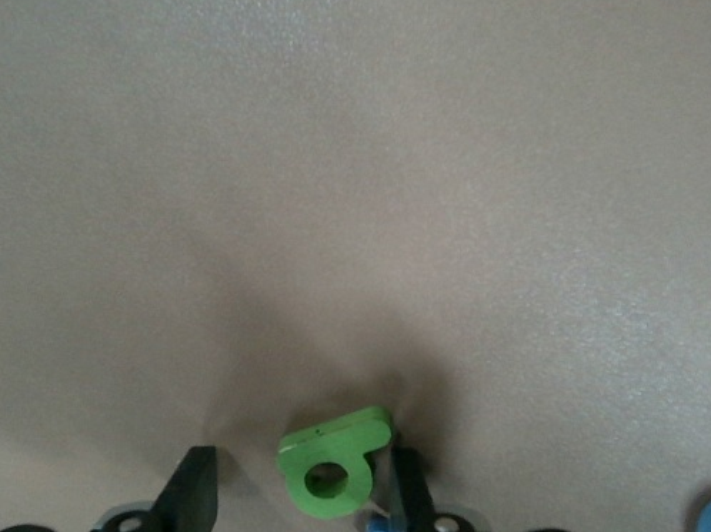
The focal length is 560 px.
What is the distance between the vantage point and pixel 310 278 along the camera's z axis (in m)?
0.144

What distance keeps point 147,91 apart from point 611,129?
114mm

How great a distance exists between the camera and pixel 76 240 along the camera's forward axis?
0.144 meters

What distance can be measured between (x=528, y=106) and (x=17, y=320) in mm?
146

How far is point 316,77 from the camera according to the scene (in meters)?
0.137

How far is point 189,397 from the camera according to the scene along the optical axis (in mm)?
150

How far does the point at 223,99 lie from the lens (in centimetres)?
13.8

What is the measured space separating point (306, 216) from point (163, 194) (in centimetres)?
3.8

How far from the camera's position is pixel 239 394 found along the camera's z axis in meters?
0.149

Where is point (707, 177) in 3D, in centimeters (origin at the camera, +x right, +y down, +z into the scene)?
(8.5, -2.1, 13.6)

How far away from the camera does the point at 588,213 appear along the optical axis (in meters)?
0.139

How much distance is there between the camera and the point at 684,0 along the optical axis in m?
0.131

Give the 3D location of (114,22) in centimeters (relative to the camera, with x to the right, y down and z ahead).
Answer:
(-6.0, -6.0, 13.6)

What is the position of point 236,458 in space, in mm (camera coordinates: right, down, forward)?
(-33, 54, 152)

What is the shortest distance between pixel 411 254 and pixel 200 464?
0.078 meters

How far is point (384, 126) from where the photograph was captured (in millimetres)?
138

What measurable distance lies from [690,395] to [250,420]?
0.381 ft

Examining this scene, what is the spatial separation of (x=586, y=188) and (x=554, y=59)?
3.2cm
